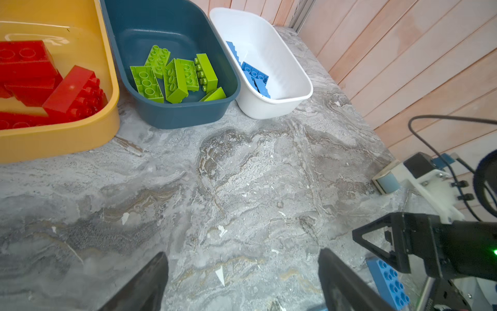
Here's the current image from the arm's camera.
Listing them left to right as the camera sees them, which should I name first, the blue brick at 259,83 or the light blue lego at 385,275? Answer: the blue brick
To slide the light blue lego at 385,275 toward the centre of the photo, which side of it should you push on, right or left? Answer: right
